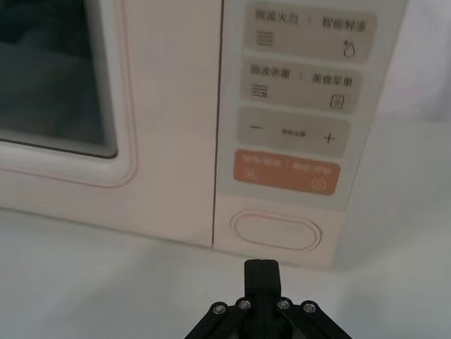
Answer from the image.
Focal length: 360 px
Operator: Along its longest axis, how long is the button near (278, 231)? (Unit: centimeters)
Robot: about 5.8 cm
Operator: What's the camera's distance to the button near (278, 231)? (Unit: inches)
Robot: about 9.1 in
